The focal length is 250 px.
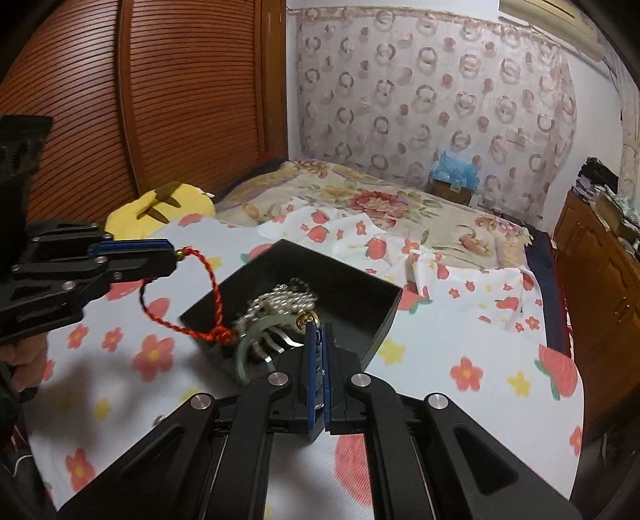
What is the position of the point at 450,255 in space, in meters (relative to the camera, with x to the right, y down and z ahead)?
(0.456, -0.049, 0.770)

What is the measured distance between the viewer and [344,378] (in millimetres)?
83

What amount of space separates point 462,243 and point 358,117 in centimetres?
144.8

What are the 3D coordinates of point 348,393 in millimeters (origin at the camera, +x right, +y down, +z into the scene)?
(10, 42, 76)

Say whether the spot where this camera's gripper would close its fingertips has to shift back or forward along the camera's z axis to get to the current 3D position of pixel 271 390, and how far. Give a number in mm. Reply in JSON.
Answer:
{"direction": "back", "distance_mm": 57}

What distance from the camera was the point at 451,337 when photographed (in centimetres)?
21.1

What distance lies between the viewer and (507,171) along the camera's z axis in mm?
1324

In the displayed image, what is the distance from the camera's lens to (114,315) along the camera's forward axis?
9.10 inches

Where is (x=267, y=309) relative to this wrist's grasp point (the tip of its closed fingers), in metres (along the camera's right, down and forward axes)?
(-0.045, -0.003, 0.074)

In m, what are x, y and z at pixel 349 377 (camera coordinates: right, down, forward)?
(0.011, 0.038, 0.081)

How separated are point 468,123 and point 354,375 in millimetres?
1980

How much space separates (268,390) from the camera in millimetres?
72

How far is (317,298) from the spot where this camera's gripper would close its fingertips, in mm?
116

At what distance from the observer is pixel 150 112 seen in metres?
0.590

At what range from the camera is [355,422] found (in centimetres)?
6.6

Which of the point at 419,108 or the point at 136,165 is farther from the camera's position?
the point at 419,108

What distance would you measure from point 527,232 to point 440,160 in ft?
3.194

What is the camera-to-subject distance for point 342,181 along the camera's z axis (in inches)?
48.22

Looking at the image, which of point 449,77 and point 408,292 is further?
point 449,77

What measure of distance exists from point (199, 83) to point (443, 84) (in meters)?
1.588

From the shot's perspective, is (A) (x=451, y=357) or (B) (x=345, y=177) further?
(B) (x=345, y=177)

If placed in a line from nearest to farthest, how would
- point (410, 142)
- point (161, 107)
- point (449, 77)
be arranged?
point (161, 107) → point (449, 77) → point (410, 142)

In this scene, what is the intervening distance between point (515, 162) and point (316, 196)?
1.530 m

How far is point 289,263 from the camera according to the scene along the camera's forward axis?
0.250m

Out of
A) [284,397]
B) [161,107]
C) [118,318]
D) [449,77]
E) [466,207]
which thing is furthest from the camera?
[449,77]

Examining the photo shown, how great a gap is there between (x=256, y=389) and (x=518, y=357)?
258 millimetres

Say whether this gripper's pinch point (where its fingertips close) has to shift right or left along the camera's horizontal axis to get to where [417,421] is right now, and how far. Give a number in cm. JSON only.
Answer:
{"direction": "right", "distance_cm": 3.1}
